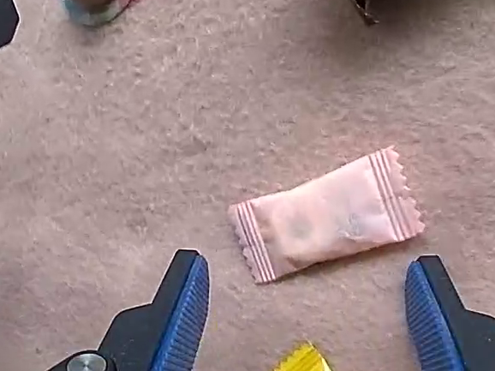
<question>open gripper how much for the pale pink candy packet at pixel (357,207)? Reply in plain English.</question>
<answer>From the image, the width of the pale pink candy packet at pixel (357,207) is estimated at 0.021 m.</answer>
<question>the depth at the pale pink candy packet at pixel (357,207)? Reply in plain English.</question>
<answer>The camera sees the pale pink candy packet at pixel (357,207) at a depth of 0.129 m.</answer>
